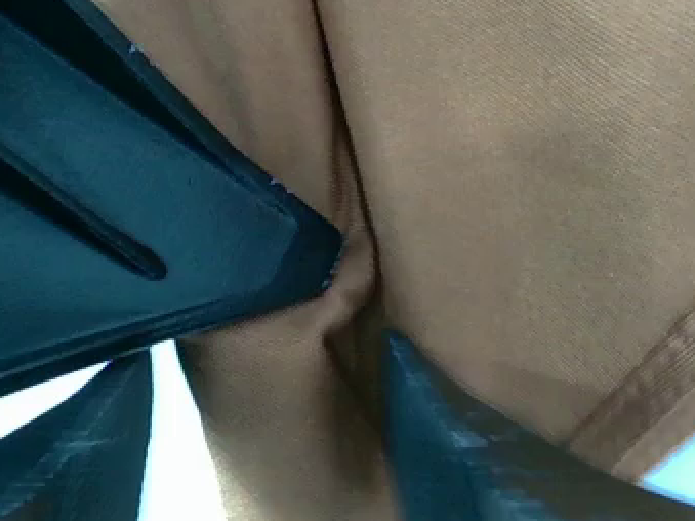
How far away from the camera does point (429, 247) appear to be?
143mm

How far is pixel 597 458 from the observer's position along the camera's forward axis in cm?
13.5

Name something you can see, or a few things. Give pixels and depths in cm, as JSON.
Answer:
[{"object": "napkin", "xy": [589, 140], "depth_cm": 12.0}]

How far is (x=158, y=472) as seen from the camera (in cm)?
22.6

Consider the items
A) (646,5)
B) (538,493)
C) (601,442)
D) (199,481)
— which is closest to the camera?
(538,493)

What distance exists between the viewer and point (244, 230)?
131 millimetres

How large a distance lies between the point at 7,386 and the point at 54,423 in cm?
1.0

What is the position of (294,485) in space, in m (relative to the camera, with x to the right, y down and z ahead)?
(-0.010, 0.042, 0.152)

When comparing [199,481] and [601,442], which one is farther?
[199,481]

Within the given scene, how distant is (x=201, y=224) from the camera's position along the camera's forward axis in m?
0.12

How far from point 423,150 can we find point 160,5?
5.3 centimetres

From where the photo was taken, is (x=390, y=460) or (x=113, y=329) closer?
(x=113, y=329)

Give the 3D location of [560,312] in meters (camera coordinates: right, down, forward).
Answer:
(0.034, 0.008, 0.131)

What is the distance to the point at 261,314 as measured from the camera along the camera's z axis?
0.455ft

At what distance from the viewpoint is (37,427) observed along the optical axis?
9.8cm

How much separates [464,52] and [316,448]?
75 mm

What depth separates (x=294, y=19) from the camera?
0.14m

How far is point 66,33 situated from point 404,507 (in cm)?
8.8
